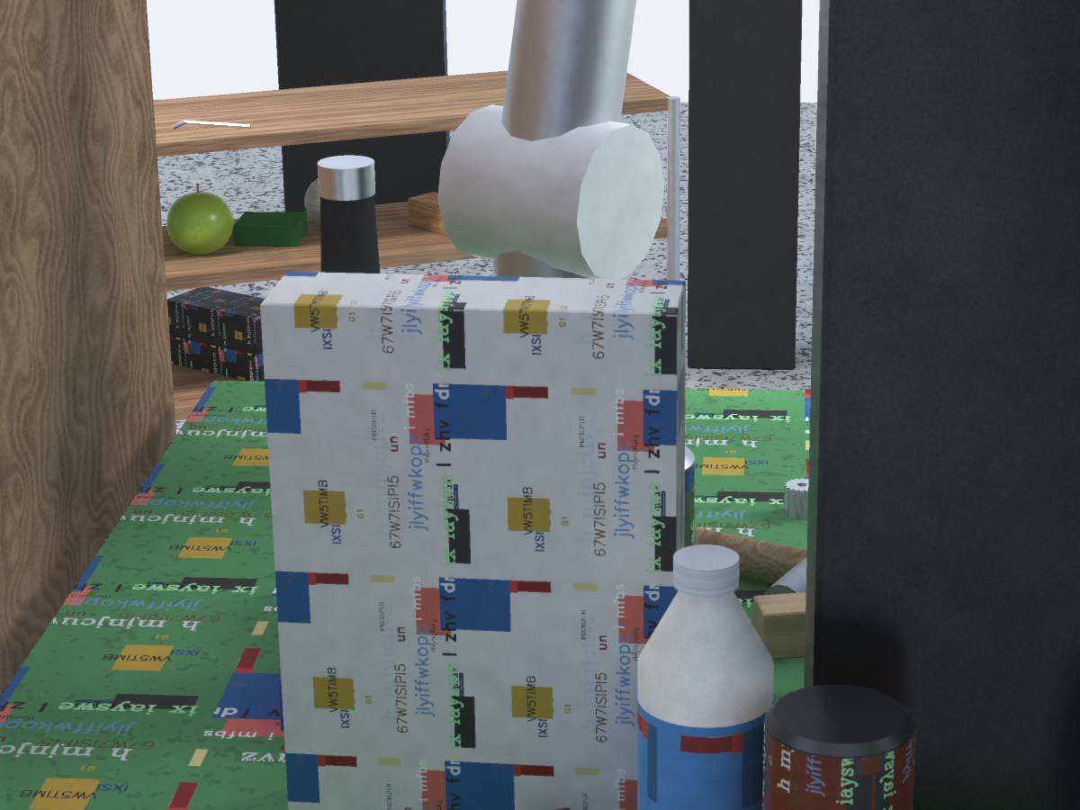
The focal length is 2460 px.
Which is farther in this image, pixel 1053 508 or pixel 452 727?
pixel 452 727

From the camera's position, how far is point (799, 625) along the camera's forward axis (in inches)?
55.38

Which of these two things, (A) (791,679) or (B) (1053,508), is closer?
(B) (1053,508)

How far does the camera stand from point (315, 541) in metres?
1.176

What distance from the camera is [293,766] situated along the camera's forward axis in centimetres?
121.9

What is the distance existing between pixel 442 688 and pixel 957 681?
249mm

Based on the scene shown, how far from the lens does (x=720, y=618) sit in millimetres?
1108

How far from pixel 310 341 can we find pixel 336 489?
74 mm

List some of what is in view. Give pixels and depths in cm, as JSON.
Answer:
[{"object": "bottle", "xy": [703, 693], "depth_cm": 110.2}, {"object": "gear", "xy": [796, 499], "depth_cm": 160.6}]

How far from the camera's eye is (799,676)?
54.79 inches

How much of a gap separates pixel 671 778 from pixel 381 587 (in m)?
0.170

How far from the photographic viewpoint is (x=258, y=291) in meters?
4.419

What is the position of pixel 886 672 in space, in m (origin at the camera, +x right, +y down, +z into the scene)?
(0.158, 0.122, 1.121)

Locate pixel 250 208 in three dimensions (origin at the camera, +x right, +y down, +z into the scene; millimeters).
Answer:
(-585, -397, 4966)

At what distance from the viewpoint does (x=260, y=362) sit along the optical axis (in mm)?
2599

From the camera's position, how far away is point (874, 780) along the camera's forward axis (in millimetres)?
1055

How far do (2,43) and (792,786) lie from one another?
0.710 metres

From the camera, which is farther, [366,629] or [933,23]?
[366,629]
